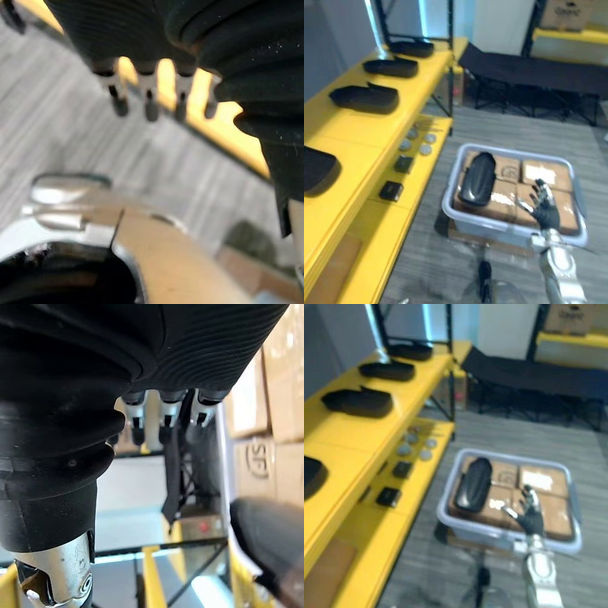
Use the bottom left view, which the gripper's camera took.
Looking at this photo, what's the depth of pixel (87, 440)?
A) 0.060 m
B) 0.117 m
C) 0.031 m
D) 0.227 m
A

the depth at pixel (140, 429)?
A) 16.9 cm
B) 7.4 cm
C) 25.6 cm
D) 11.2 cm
A

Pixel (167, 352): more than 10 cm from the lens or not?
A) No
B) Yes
A

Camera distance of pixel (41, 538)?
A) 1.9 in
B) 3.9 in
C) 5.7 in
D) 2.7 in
D

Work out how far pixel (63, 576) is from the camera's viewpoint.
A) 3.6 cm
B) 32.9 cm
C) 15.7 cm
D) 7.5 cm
D

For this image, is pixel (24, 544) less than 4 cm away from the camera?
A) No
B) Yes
A

